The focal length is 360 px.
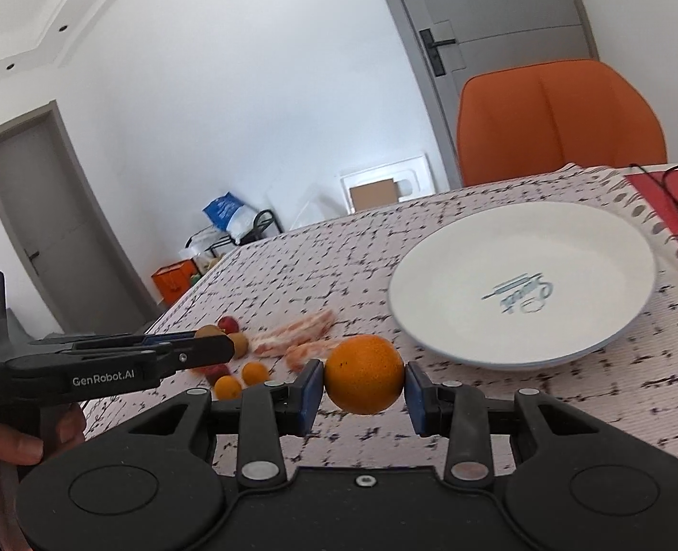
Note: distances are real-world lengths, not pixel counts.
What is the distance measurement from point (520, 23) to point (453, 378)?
1645mm

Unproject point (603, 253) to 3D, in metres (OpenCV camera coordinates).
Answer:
(0.206, -0.019, 0.224)

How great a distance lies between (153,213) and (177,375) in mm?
2435

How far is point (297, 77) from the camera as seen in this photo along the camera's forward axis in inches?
63.26

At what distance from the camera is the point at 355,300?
344 mm

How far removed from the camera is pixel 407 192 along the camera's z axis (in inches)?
68.12

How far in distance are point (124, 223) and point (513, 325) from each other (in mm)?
3007

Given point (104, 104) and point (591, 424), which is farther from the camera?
point (104, 104)

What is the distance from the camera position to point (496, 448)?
0.155 m

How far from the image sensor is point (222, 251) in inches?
85.16

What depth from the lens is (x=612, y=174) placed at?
0.347 metres

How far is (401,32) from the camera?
1324 mm

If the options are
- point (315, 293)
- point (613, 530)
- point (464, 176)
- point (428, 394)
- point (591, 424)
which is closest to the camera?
point (613, 530)

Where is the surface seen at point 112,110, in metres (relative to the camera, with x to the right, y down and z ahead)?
(-1.660, -1.189, 1.998)

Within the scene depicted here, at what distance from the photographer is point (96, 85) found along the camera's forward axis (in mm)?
1917

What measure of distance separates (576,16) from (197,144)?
217.6 centimetres

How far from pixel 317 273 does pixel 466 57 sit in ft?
4.697

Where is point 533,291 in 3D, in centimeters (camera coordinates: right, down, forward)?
(14.9, 1.2, 24.7)

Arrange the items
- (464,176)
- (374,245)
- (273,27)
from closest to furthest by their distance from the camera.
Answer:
(374,245) < (464,176) < (273,27)

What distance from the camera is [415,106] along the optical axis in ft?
4.984

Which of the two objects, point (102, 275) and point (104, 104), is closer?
point (104, 104)

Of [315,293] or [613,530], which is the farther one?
[315,293]

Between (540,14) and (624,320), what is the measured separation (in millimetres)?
1653
